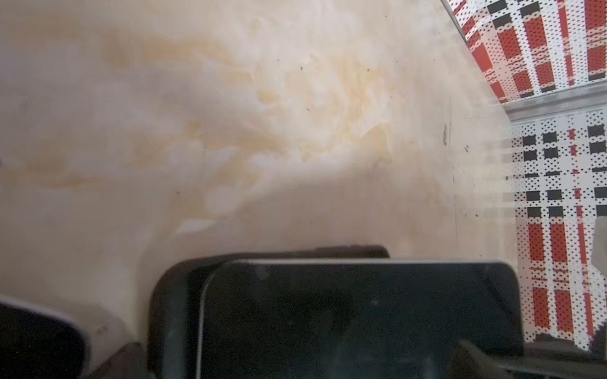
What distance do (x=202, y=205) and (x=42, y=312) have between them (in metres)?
0.055

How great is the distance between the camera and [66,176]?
87 millimetres

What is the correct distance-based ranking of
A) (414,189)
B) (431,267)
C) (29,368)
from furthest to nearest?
(414,189) > (431,267) > (29,368)

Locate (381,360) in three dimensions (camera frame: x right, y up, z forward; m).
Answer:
(0.030, -0.062, 0.121)

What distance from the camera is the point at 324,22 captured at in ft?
0.603

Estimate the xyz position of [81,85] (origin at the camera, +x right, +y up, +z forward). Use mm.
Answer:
(-66, 29, 91)

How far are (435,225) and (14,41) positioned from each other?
0.300m

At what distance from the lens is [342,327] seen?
0.116 meters

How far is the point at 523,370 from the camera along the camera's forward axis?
5.32 inches

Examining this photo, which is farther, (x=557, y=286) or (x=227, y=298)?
(x=557, y=286)

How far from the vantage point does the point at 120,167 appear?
0.098m

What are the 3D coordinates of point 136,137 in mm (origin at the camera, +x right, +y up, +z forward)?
(-55, 16, 102)

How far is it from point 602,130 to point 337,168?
66.7 cm

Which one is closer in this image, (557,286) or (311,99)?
(311,99)

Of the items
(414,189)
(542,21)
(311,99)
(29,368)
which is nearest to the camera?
(29,368)

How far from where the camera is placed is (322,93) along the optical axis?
6.98 inches

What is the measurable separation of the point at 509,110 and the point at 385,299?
684 mm

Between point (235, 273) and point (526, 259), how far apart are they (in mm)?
702

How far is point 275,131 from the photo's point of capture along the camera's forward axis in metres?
0.149

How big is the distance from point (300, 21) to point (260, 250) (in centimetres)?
11.6

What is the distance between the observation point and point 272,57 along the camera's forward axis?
15.0 centimetres

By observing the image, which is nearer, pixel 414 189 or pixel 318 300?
pixel 318 300

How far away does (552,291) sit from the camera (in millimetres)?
590
